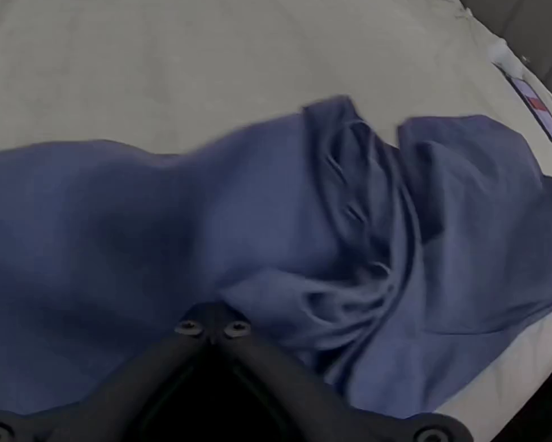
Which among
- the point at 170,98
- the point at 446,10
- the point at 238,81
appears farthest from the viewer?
the point at 446,10

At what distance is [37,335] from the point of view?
9.3 centimetres

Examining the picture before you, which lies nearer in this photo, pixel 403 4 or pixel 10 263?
pixel 10 263

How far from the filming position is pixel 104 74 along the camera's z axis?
169 mm

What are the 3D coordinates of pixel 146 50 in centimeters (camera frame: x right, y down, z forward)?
(-9.2, -12.3, 19.4)

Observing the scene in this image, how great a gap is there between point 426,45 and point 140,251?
1.567 feet

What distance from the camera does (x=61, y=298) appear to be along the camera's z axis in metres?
0.10

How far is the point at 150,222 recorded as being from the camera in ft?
0.40

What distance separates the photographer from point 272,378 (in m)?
0.07

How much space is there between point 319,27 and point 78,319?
1.127ft

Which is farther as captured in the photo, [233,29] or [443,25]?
[443,25]

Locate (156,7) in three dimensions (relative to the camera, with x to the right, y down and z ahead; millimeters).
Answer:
(-103, -193, 230)

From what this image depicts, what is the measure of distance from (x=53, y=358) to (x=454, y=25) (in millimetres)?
793

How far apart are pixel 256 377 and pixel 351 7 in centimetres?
47.2

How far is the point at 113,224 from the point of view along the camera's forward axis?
0.388 ft

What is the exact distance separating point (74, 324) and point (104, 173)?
6.5cm

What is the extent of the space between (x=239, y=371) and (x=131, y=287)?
58 millimetres

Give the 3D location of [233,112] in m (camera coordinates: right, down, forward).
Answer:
(-0.026, -0.068, 0.192)

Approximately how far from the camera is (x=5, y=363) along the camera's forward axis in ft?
0.27

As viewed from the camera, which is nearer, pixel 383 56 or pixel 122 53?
pixel 122 53

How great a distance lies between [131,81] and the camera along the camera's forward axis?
0.573 ft

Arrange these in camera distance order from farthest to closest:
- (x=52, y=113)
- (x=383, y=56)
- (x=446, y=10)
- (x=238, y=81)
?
(x=446, y=10) > (x=383, y=56) > (x=238, y=81) > (x=52, y=113)

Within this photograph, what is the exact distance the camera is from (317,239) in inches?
5.61
